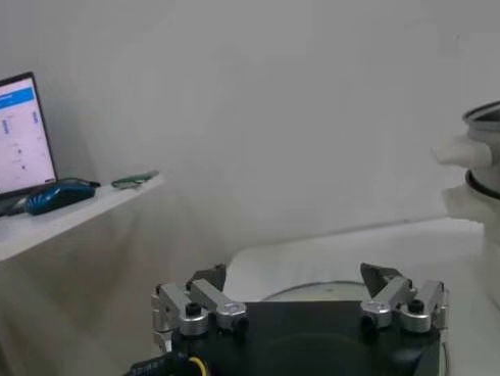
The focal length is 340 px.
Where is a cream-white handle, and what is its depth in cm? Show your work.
Location: (469, 207)
Endpoints: (465, 219), (471, 192)
Size in the image = √((471 − 465)² + (219 − 192)²) = 28 px
True size ≈ 3.1 cm
Depth = focal length × true size / size in the image = 340 × 3.1 / 28 = 37.6 cm
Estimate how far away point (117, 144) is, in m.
0.784
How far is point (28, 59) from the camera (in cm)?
78.2
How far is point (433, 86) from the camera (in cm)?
61.5
